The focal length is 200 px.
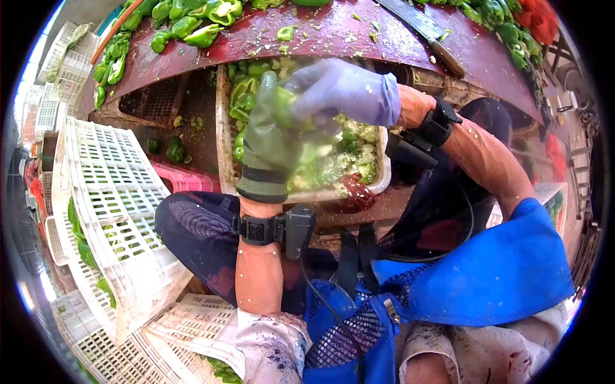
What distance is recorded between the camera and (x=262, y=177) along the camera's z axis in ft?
0.719

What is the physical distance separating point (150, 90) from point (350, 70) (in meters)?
1.079

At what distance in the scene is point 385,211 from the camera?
2.107 ft

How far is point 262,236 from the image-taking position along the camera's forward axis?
223mm

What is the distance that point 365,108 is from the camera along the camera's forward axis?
18.0 cm

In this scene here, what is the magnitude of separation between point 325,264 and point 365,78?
29.8 centimetres

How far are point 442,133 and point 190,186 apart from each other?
1.895 ft

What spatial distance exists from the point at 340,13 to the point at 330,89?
0.288 meters

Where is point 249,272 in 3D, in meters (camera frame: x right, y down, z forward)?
(-0.072, 0.118, 0.225)

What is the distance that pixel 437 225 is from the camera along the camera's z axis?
0.272 metres

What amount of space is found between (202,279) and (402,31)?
1.945 feet

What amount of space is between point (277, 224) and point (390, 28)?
1.387 feet

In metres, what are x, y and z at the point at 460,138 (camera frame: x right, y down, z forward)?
(0.172, -0.046, 0.166)

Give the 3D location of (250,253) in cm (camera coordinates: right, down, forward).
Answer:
(-6.9, 9.2, 22.7)

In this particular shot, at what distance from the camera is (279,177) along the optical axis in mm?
229

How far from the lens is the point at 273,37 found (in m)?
0.310

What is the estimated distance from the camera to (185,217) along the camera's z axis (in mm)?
244

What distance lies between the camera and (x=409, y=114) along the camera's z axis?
0.577ft

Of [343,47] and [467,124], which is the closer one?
[467,124]
